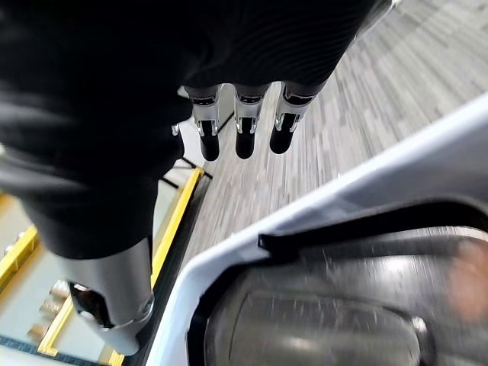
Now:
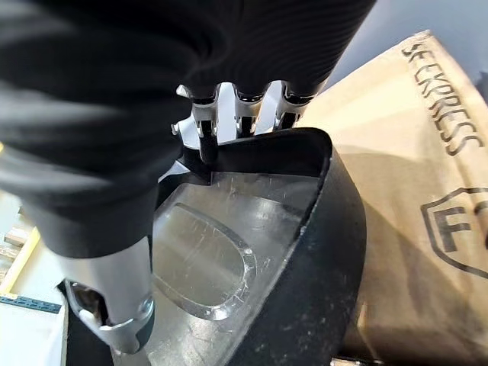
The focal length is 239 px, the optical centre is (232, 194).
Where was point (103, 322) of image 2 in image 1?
on the gripper
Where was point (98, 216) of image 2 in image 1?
on the gripper
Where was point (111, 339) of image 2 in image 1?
on the gripper
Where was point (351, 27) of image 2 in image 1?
on the gripper
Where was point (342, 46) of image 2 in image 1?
on the gripper
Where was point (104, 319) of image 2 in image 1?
on the gripper
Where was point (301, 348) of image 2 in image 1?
out of view
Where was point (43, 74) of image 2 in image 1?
on the gripper
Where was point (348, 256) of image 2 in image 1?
out of view
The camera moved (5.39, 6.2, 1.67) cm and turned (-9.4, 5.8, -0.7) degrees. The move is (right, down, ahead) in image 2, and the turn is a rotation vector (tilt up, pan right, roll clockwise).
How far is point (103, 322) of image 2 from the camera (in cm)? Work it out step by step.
Same point in image 1: it moves with the camera, so can't triangulate
Depth by eye ≈ 7.8 cm
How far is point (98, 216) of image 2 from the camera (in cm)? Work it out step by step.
Same point in image 1: it moves with the camera, so can't triangulate
Depth by eye ≈ 5.7 cm
